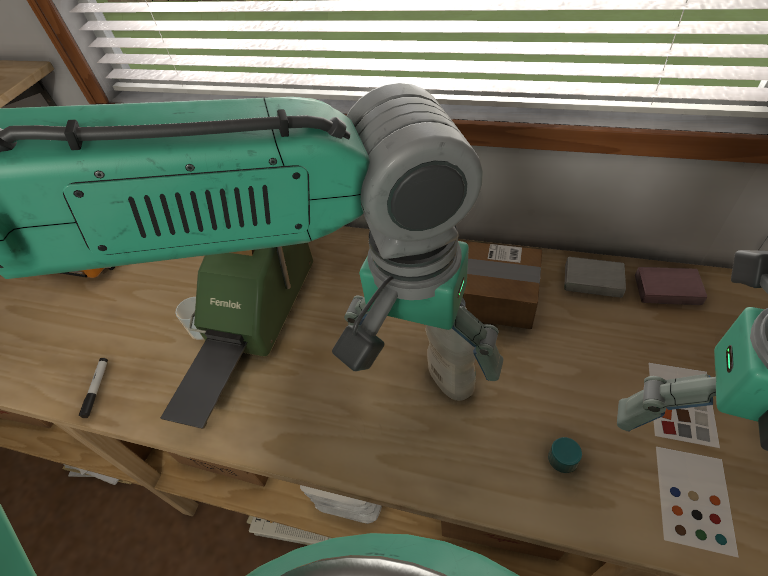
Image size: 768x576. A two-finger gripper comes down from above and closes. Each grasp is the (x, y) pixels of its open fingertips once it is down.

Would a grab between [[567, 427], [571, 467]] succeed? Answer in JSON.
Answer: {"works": false, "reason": "finger_hits_object"}

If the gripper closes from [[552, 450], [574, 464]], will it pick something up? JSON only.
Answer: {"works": false, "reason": "too_narrow"}

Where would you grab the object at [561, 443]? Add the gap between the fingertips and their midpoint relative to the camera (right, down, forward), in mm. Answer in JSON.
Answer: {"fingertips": [[544, 446], [583, 468]], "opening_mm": 69, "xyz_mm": [307, 290, 827]}

